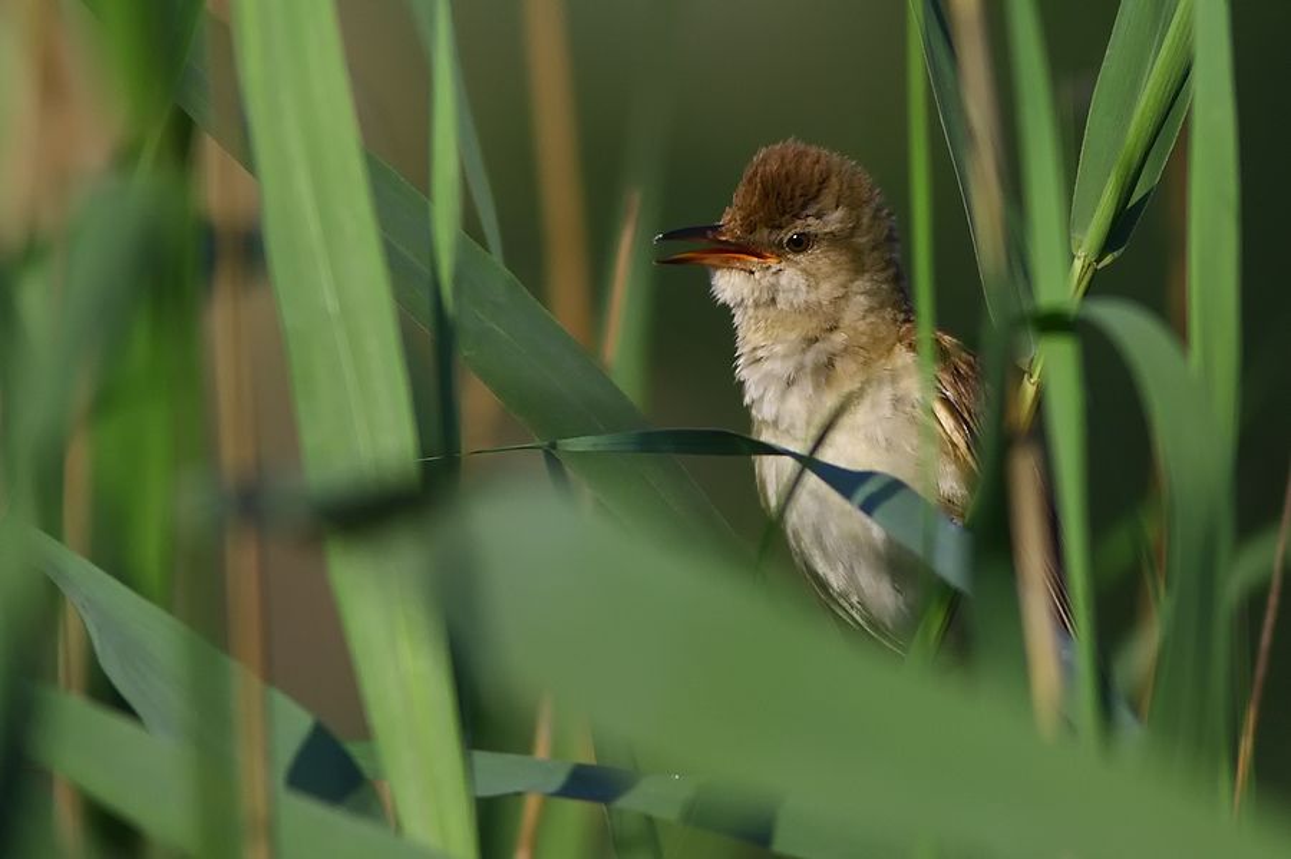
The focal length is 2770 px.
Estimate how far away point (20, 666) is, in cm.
44.4
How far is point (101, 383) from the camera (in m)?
0.488
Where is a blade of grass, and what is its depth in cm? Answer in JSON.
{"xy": [507, 344], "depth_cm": 51.1}
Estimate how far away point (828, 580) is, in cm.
73.2
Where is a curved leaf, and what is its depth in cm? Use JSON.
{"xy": [192, 680], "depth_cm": 43.6}
